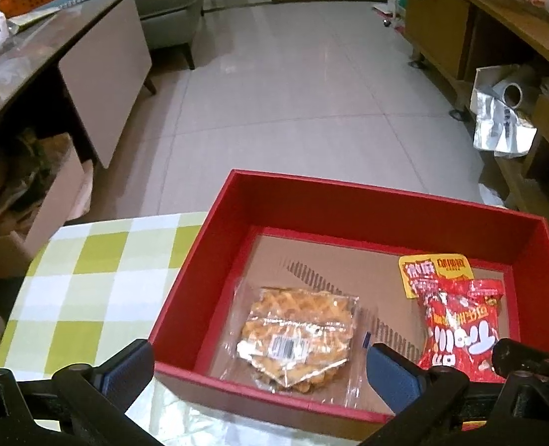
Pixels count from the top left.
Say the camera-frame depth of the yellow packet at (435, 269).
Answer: roughly 30.6 cm
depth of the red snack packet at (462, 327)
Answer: roughly 24.7 cm
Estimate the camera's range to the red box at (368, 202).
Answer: roughly 30.4 cm
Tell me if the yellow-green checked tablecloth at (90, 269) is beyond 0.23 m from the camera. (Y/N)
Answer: Y
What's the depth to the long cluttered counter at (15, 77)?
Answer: roughly 46.7 cm
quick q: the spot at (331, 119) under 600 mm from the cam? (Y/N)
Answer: N
